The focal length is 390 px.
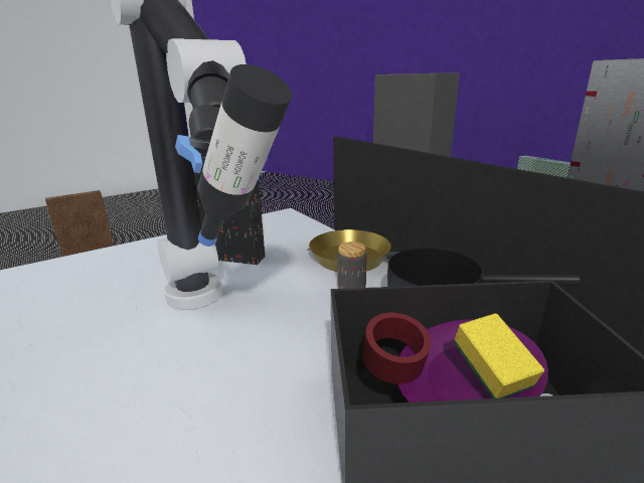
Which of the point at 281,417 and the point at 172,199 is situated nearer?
the point at 281,417

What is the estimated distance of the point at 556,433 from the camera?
44.7cm

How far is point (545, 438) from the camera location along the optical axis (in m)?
0.449

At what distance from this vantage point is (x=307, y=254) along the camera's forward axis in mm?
1201

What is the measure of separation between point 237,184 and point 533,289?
0.519m

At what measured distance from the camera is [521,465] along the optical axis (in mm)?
465

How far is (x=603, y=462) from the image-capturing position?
0.469 meters

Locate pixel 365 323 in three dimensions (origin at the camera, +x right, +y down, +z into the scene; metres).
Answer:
(0.076, 0.142, 0.682)

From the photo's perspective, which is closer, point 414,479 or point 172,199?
point 414,479

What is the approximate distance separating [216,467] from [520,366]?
1.404 ft

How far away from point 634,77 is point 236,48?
1.452 metres

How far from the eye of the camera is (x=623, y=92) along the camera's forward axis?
1.422m

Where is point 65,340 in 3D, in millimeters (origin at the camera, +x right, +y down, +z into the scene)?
(-537, 208, 824)

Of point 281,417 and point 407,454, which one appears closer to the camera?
point 407,454

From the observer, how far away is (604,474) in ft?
1.567

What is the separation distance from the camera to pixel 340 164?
5.408ft

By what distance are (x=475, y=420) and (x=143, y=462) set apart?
0.456 metres
